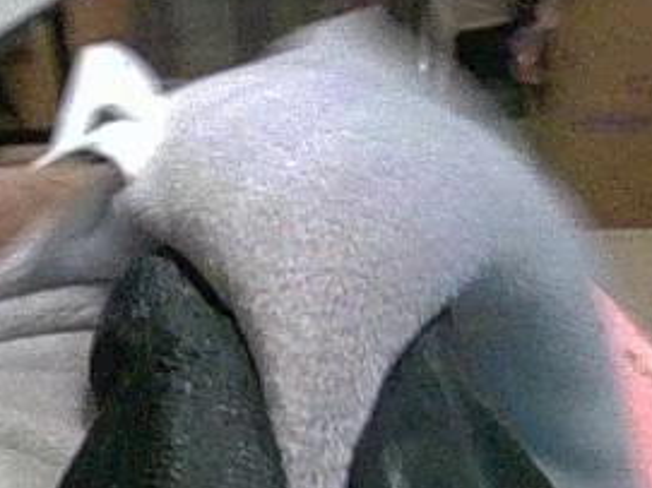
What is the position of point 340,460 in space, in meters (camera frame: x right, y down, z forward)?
(0.001, 0.014, 0.067)

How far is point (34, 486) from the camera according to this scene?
0.259ft

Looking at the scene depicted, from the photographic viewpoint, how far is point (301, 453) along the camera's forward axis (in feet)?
0.217

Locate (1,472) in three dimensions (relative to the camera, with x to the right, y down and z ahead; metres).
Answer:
(-0.028, 0.020, 0.082)

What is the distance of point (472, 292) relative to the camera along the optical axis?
89mm

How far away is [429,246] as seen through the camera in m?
0.081

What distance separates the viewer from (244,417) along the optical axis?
0.218ft

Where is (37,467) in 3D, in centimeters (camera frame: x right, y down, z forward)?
(-2.5, 1.9, 8.1)

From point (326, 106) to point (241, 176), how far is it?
0.012m

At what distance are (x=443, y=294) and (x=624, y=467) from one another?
0.140 feet

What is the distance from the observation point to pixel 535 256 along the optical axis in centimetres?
9.7

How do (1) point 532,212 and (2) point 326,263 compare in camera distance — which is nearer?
(2) point 326,263

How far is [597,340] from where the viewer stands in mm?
107

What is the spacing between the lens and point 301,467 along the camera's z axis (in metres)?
0.066

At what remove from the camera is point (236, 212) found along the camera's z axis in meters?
0.077

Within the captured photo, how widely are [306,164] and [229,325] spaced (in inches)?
0.58

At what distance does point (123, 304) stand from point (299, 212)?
0.053 ft
